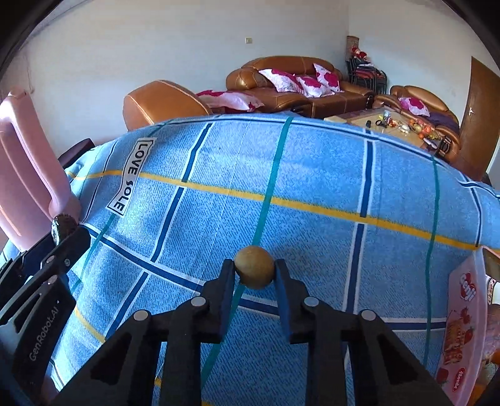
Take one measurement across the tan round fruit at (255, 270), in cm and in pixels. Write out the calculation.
Real span ≈ 2.7 cm
Endpoints: (250, 245), (259, 289)
Span in the image = √((259 - 250)² + (289 - 245)²) = 45 px
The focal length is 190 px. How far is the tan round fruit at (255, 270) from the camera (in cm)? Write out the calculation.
Distance from the camera = focal length · real span / span in the image = 190 · 2.7 / 45 = 11.4 cm
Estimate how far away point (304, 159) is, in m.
0.150
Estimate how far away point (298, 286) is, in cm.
8.7
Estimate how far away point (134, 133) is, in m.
0.210
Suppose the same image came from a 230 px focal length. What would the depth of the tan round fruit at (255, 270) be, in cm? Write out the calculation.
Distance from the camera = focal length · real span / span in the image = 230 · 2.7 / 45 = 13.8 cm
